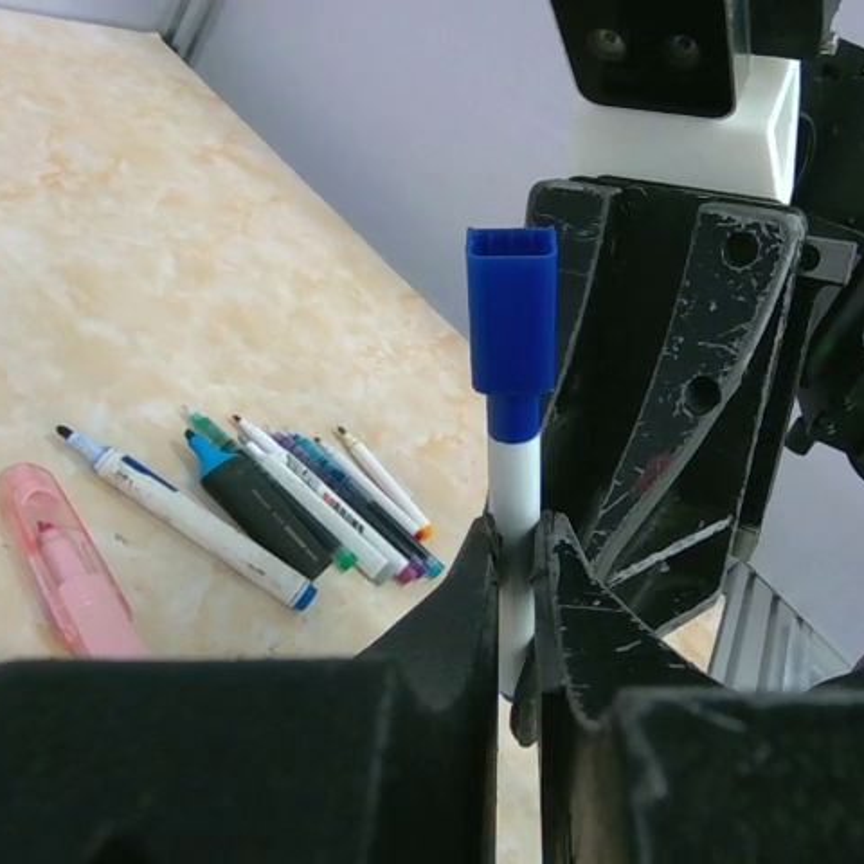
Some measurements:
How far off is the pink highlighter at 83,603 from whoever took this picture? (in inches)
11.8 in.
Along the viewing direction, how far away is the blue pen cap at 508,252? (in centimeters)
Its depth is about 11.7 cm.
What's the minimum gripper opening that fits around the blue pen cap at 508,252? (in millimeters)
About 13 mm, judging by the image.
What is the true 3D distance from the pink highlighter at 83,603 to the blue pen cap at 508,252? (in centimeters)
Somewhere around 26.6 cm.
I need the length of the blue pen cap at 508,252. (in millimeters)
About 34 mm.
